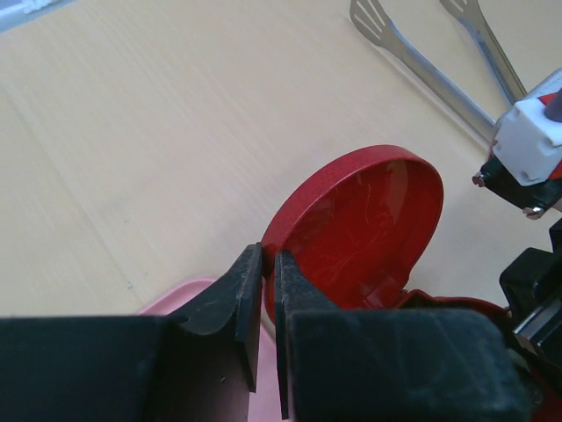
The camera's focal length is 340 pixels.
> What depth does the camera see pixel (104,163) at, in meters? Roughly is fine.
Close to 0.29 m.
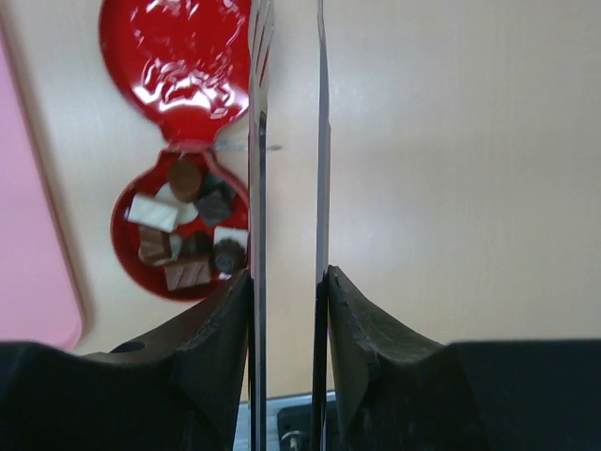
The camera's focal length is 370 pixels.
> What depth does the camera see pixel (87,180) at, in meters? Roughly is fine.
Close to 0.29 m.
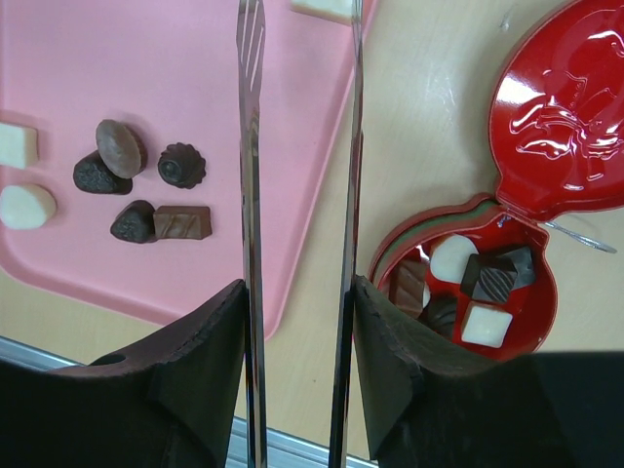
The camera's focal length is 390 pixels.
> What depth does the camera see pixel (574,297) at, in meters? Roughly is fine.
Close to 0.26 m.
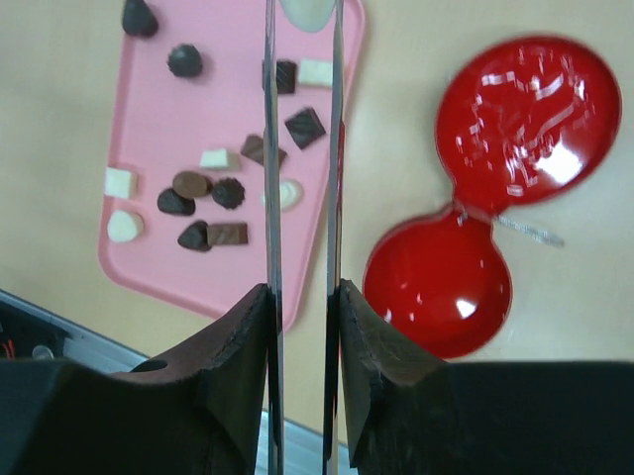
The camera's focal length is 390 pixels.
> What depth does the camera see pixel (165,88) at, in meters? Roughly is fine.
Close to 0.36 m.
